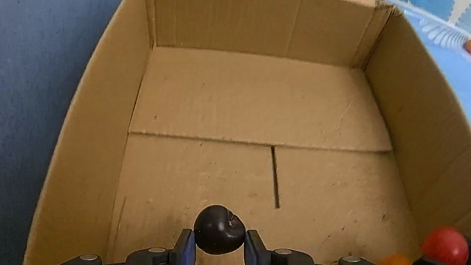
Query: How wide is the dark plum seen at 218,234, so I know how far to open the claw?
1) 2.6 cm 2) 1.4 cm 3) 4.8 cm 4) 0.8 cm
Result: 1
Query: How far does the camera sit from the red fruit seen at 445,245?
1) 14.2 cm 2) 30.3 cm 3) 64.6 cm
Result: 1
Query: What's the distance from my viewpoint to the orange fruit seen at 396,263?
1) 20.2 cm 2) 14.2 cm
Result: 1
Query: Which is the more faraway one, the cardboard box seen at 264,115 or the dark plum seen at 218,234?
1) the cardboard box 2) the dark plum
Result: 1
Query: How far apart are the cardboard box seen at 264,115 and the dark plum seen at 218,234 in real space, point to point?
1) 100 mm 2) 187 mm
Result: 2
